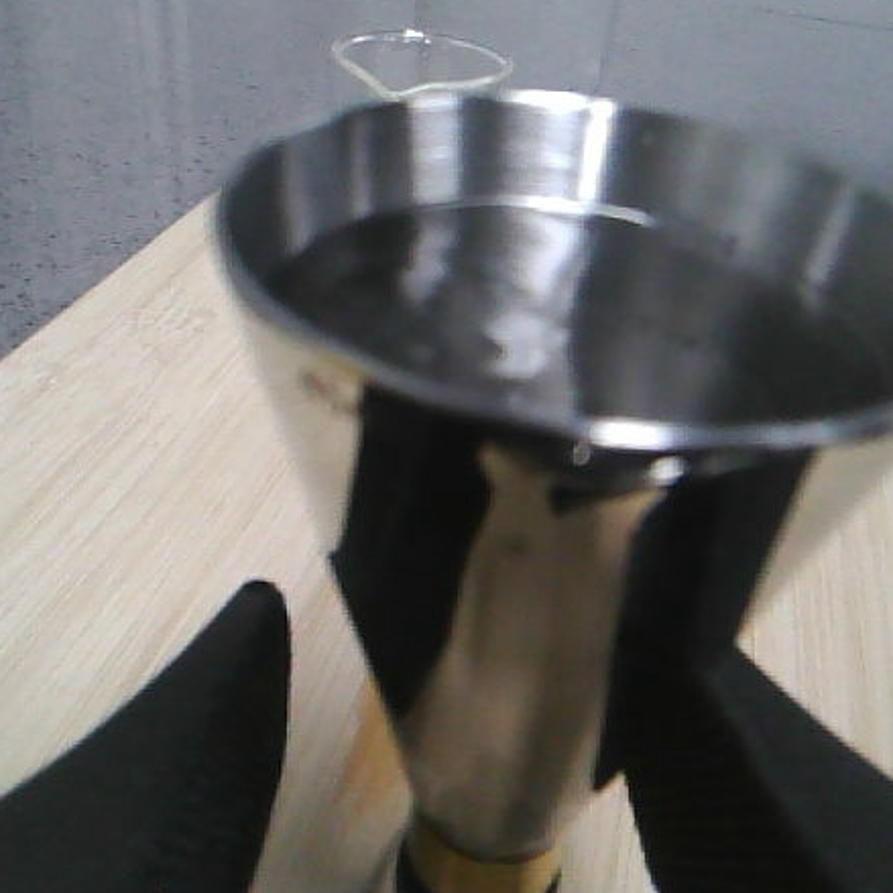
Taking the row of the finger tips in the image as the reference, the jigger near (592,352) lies above it.
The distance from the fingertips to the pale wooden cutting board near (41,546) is 4.5 in.
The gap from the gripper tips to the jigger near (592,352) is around 1.6 in.
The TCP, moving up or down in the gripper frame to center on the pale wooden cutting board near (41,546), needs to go 1.1 in down.
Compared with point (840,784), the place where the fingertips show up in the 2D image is higher.
